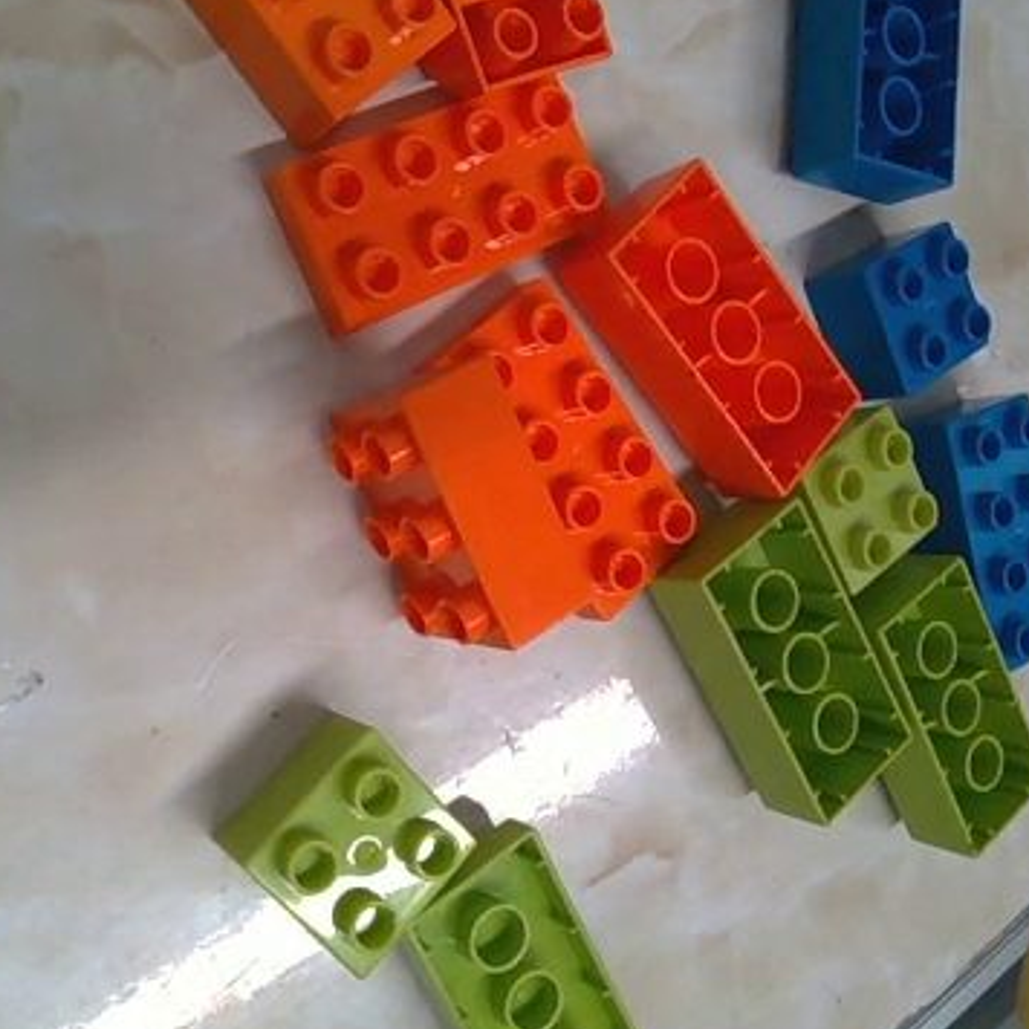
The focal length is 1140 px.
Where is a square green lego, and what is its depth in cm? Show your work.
Position in the image: (345, 836)
Edges: (279, 770), (423, 909)
Size in pixels = √((423 − 279)² + (909 − 770)²) = 200 px
Real size ≈ 3.5 cm
Depth = focal length × real size ÷ size in pixels = 1140 × 3.5 ÷ 200 = 19.9 cm
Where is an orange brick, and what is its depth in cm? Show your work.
Position in the image: (397, 215)
Edges: (408, 123), (476, 279)
Size in pixels = √((476 − 408)² + (279 − 123)²) = 170 px
Real size ≈ 3.1 cm
Depth = focal length × real size ÷ size in pixels = 1140 × 3.1 ÷ 170 = 20.8 cm
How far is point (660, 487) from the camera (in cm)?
23.6
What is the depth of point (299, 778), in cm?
19.9
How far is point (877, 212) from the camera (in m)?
0.278
